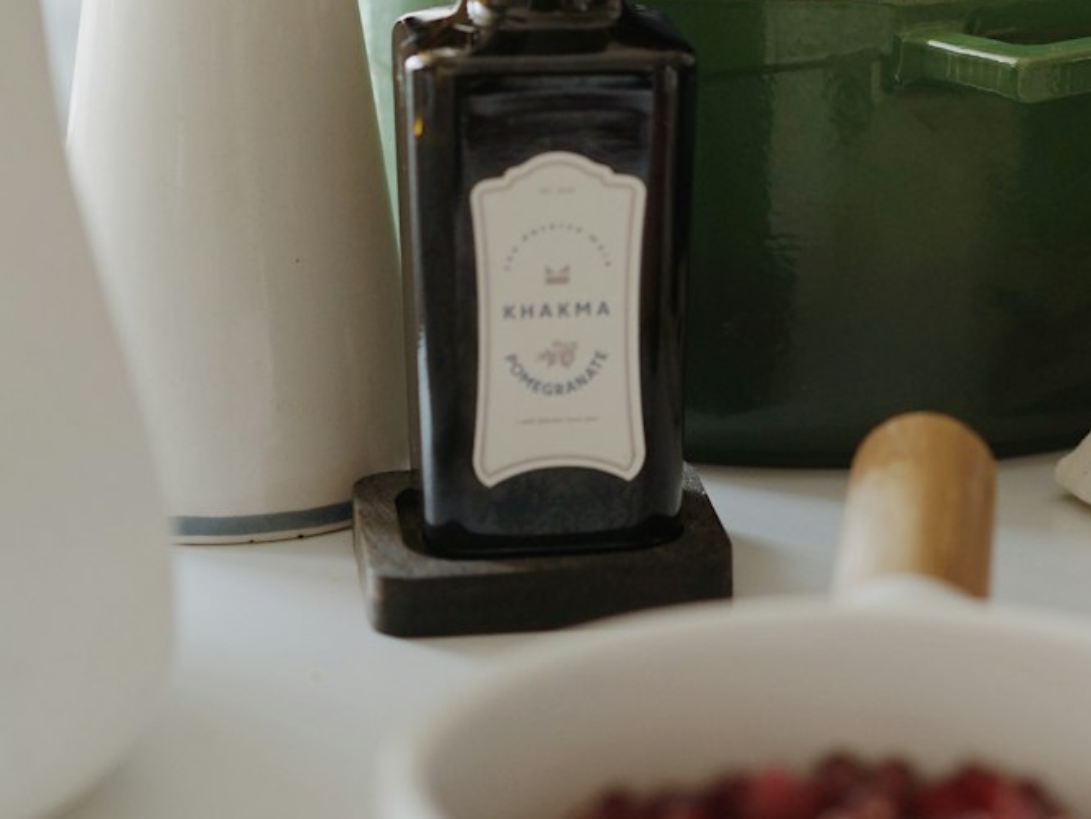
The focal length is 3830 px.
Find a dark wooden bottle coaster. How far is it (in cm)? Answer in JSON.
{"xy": [526, 575], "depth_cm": 85.9}
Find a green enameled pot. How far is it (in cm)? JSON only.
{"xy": [946, 125], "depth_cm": 93.2}
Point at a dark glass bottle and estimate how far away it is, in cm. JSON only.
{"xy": [544, 213], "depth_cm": 84.0}
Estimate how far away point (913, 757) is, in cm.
69.8
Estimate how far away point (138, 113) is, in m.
0.90
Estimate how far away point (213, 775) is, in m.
0.80
